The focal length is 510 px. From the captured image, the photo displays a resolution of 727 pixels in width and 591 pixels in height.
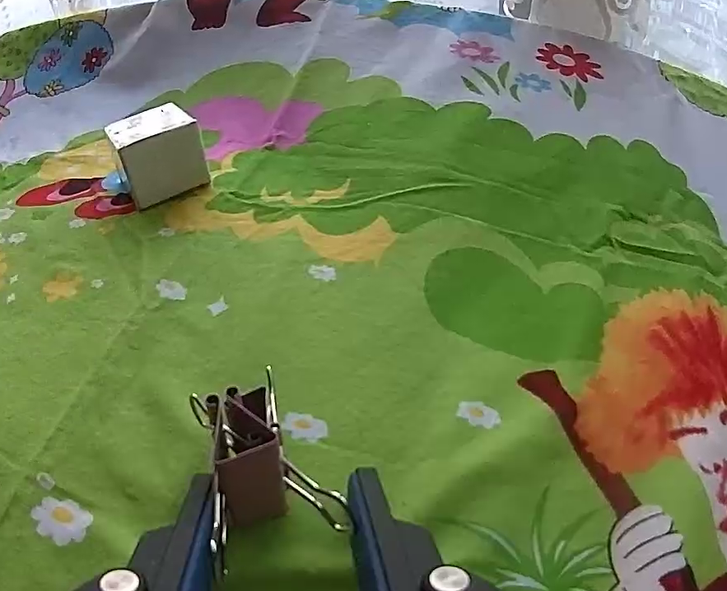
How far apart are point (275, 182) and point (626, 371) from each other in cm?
17.4

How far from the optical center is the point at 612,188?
225 millimetres

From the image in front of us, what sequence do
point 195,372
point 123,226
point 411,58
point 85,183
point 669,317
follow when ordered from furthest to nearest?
1. point 411,58
2. point 85,183
3. point 123,226
4. point 669,317
5. point 195,372

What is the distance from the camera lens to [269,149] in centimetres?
26.2

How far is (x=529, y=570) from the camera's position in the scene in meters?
0.110

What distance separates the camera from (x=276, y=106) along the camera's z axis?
0.285 metres

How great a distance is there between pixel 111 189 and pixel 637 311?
0.256 meters

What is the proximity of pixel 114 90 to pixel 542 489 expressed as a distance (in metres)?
0.387

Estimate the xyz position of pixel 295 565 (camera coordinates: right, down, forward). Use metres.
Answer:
(-0.015, 0.065, 0.110)

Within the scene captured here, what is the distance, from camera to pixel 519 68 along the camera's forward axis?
28.4cm

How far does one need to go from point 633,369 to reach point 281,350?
0.398ft

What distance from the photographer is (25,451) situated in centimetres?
12.8

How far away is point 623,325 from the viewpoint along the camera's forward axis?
17.1cm

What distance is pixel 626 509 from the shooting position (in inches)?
4.77

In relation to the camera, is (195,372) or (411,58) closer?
(195,372)

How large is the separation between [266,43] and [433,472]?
0.309 metres

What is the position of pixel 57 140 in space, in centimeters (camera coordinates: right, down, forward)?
(-21.2, -11.9, 30.2)

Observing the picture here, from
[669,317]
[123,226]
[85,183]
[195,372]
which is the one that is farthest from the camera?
[85,183]

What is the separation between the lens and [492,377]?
0.155 metres

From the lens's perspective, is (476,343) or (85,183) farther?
(85,183)

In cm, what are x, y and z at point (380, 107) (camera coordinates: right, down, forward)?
(1.2, -10.7, 27.3)

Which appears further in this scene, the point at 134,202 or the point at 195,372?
the point at 134,202

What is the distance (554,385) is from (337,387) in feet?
0.229
